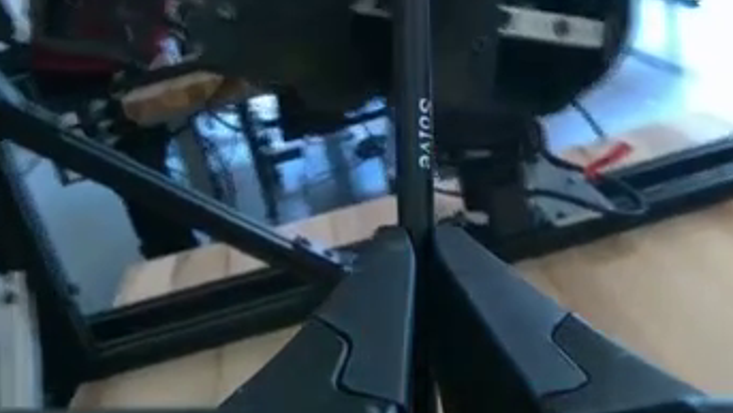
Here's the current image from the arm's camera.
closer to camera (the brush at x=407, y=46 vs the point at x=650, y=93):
brush at x=407, y=46
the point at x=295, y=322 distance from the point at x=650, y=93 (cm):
274.4
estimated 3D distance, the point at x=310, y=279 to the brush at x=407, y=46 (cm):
43.9
